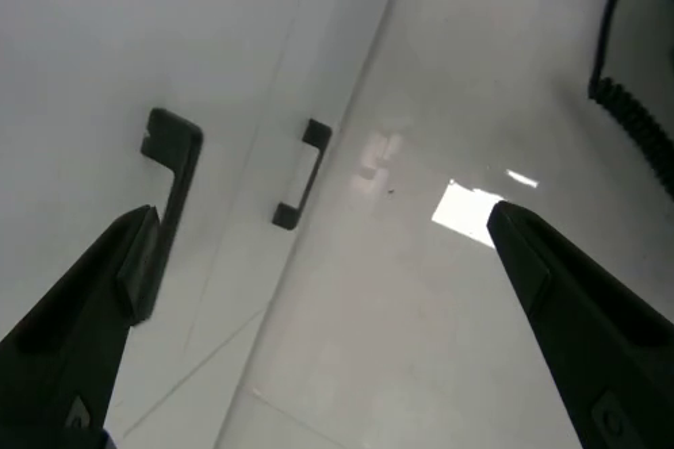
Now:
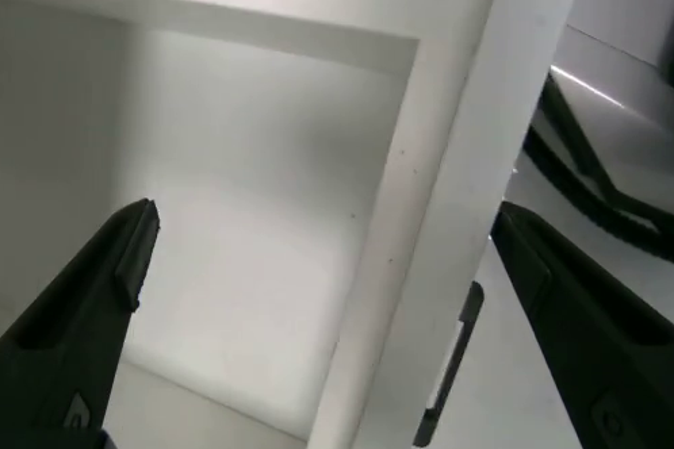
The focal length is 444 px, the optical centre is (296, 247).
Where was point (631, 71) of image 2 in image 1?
out of view
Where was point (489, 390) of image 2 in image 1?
[513, 413]
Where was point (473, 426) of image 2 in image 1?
out of view
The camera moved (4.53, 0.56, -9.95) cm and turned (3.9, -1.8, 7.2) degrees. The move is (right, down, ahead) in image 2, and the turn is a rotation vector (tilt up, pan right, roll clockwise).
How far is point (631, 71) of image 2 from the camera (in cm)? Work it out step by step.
Same point in image 1: out of view, so can't triangulate
Depth ≈ 38.1 cm
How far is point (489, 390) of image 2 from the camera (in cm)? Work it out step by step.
Same point in image 1: (513, 413)
Lens distortion: small
With the camera's turn undone = (513, 413) rotated by (-3.9, 1.8, -7.2) degrees = (559, 420)
Parallax in x = 559 - 489 = 70 px
Pixels from centre = 559 - 296 = 263 px
Depth = (focal length · move right - pixels from centre · move ahead) / parallax = (444 · 4.53 - 263 · (-9.95)) / 70 = (2011.32 - (-2616.85)) / 70 = 4628.17 / 70 = 66.1 cm
